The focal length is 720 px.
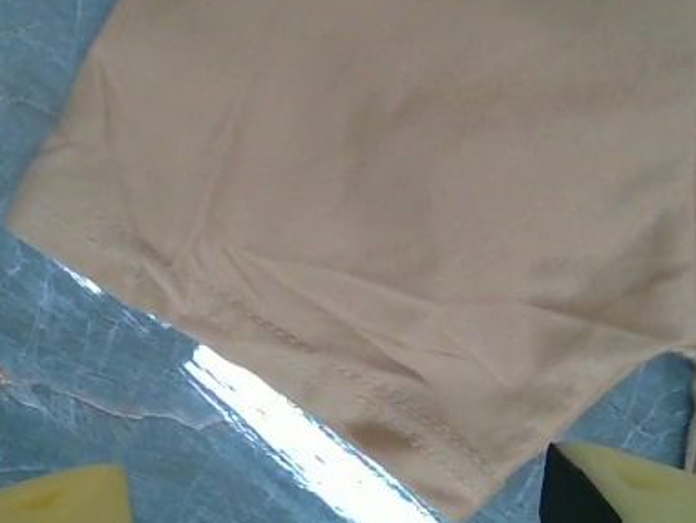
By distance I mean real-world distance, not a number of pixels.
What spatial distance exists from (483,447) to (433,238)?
0.06m

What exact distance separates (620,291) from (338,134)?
7.9cm

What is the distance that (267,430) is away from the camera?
0.627 feet

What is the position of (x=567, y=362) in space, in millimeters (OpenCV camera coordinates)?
(55, 25, 185)

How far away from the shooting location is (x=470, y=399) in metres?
0.19

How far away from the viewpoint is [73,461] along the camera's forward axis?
19.4 centimetres

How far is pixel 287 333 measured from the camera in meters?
0.18

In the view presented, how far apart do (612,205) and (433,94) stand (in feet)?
0.17

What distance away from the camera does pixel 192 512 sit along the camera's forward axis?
200mm

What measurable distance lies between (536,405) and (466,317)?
0.03m

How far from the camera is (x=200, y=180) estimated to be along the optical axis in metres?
0.17

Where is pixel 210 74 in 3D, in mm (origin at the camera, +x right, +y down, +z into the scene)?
(-31, -42, 158)

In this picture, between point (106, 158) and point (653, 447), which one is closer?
point (106, 158)

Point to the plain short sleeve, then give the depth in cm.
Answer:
(424,139), 16.4 cm

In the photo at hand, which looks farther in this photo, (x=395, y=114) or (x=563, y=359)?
(x=563, y=359)

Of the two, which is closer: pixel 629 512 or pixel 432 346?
pixel 629 512

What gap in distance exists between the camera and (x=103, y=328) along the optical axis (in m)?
0.18

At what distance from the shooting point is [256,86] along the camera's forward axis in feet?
0.52
